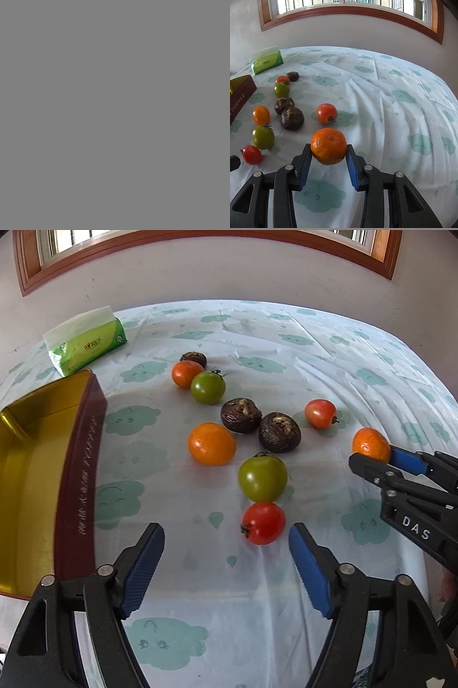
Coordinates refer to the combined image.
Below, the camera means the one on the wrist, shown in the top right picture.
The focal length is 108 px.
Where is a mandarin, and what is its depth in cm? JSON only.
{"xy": [328, 146], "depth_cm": 10.0}
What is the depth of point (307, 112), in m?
0.194
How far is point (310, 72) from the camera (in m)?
0.292
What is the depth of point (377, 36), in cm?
50.7
